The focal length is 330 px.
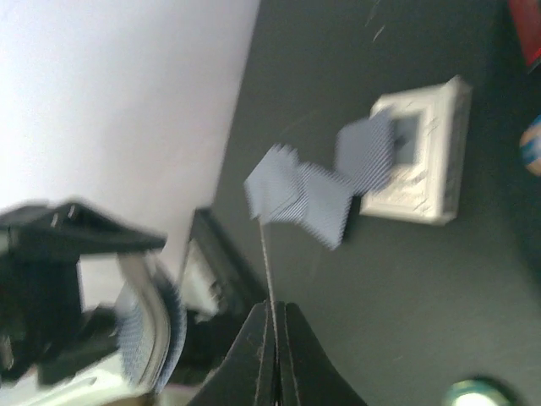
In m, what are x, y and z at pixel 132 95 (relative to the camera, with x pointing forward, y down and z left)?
(0.536, -0.177, 0.219)

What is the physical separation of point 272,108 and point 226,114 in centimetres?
19.4

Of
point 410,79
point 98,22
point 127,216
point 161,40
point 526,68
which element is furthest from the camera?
point 127,216

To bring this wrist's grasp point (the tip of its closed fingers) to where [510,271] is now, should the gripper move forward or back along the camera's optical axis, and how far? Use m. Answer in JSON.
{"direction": "forward", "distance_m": 0.099}

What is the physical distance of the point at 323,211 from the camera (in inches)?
13.18

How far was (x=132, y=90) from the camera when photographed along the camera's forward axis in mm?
532

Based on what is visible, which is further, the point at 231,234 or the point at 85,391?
the point at 231,234

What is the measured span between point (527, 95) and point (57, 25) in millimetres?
552

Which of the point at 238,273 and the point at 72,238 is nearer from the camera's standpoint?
the point at 72,238

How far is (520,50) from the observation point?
0.644 feet

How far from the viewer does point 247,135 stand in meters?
0.503

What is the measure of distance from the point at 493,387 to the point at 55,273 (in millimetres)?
274

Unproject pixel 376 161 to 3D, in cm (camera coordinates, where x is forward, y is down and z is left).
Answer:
(26.0, -3.3, -8.6)

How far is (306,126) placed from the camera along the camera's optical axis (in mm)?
378

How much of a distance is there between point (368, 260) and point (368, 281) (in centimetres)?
1.8

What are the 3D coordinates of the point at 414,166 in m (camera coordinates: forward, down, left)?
(0.233, -0.027, -0.104)

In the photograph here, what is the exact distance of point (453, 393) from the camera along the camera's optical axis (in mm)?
209

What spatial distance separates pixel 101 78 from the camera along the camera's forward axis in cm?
50.7

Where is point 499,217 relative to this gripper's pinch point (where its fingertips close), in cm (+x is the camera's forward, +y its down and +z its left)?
(10.5, -2.5, -13.9)

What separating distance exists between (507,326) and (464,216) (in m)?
0.070

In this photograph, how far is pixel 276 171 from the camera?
42.1 cm

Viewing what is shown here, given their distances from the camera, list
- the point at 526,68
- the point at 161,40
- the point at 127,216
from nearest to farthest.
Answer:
the point at 526,68
the point at 161,40
the point at 127,216

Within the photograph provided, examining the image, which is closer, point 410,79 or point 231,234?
point 410,79

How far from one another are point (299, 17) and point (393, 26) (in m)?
0.161

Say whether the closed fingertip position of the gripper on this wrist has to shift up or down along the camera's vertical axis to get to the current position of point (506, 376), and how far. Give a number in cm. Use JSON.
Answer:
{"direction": "down", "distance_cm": 6.8}

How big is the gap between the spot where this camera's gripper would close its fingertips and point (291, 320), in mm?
20

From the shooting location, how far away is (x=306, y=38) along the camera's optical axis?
1.270 feet
